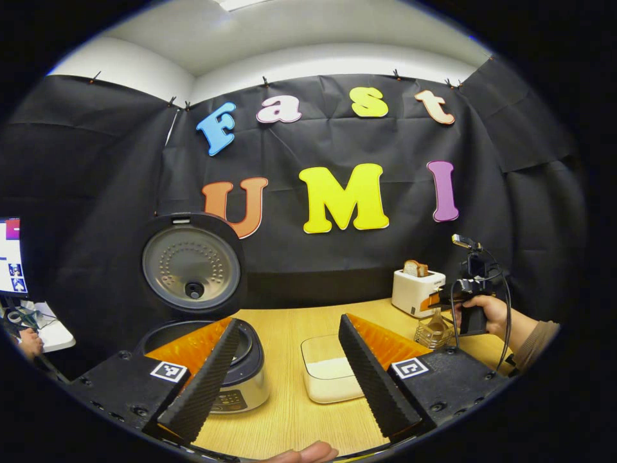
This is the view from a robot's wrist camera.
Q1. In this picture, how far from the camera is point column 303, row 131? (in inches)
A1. I'd say 31.9 in.

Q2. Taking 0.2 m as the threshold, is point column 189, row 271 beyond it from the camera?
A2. Yes

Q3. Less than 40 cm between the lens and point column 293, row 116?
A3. No

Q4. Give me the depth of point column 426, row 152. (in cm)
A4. 72.1 cm, roughly.

